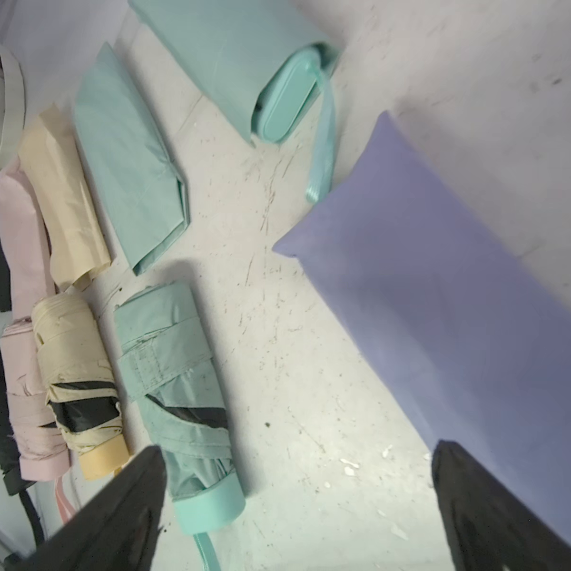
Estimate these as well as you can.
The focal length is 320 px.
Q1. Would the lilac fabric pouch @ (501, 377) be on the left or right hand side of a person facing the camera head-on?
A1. left

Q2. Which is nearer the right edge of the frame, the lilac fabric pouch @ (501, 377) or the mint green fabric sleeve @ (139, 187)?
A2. the lilac fabric pouch

